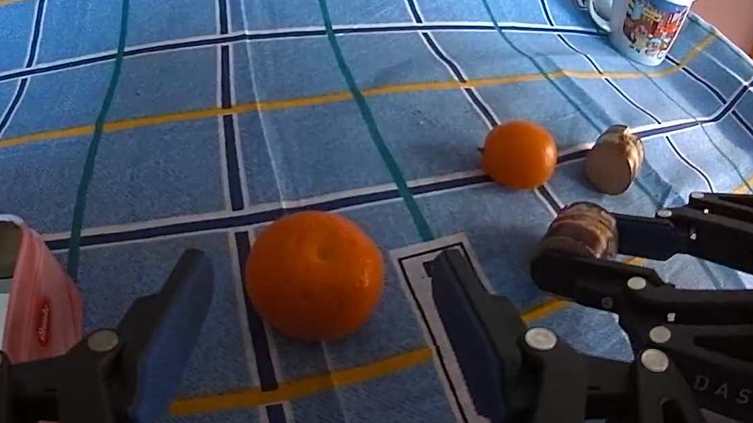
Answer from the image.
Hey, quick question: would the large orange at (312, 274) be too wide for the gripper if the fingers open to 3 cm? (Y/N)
Y.

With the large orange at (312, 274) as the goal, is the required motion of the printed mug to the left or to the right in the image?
Left.

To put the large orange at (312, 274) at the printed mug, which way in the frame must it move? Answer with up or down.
Up.

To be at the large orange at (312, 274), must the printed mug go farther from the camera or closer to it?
Closer.

